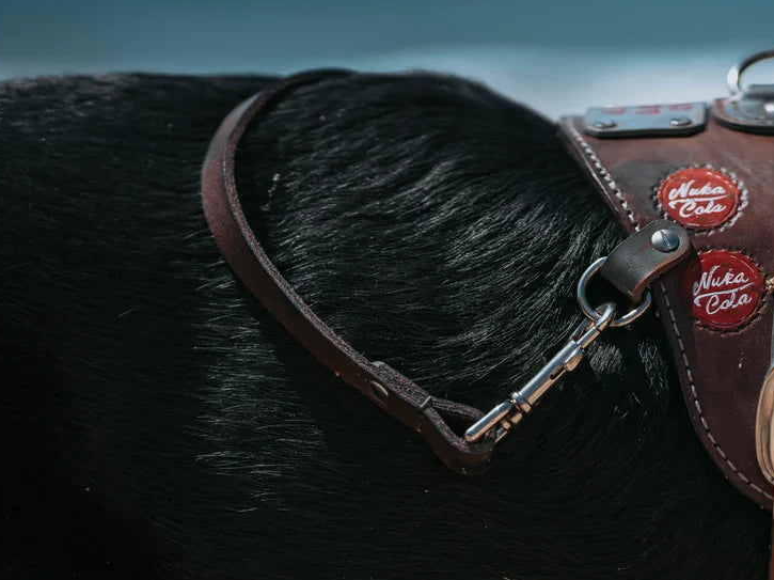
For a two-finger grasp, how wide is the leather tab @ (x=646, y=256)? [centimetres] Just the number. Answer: 1.6
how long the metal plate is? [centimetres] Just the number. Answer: 4.6
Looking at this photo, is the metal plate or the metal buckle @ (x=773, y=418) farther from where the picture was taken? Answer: metal plate
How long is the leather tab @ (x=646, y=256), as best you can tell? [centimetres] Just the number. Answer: 3.1
